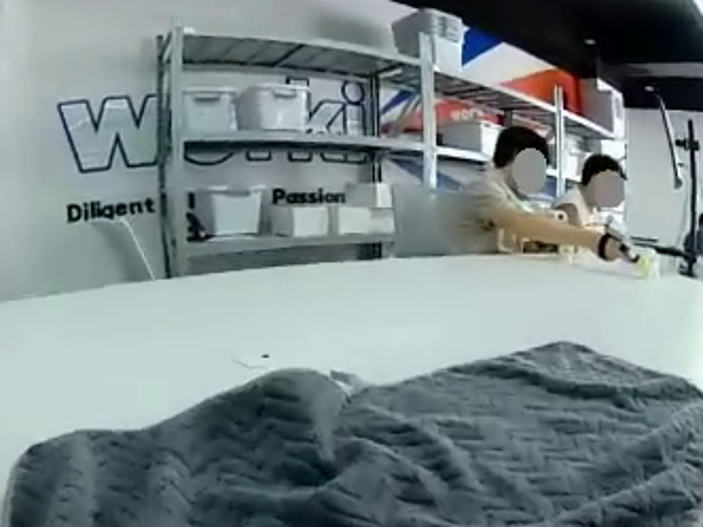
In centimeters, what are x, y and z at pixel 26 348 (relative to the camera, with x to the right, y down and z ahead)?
(-47.3, 10.4, 52.1)

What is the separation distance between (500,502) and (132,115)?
3.010 m

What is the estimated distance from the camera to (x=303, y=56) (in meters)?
2.807

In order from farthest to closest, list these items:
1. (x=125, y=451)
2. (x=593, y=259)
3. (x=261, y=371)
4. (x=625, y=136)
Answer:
(x=625, y=136) → (x=593, y=259) → (x=261, y=371) → (x=125, y=451)

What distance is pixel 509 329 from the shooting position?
0.665 meters

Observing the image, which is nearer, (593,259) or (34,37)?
(593,259)

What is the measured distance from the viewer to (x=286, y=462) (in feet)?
0.896

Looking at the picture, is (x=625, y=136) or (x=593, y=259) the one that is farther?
(x=625, y=136)

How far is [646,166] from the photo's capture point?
15.439 ft

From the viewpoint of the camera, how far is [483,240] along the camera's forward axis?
1862mm

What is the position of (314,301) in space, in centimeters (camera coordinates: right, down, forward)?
(-6.6, 6.8, 79.3)

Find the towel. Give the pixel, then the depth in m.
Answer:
[369,517], 0.224 m

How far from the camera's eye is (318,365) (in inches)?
19.51

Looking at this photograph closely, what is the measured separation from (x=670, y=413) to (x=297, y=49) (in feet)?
9.229

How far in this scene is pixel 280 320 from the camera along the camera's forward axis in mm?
669

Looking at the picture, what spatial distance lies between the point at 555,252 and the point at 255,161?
2.156 metres

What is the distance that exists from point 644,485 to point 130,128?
3.045m

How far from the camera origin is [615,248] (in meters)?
1.517
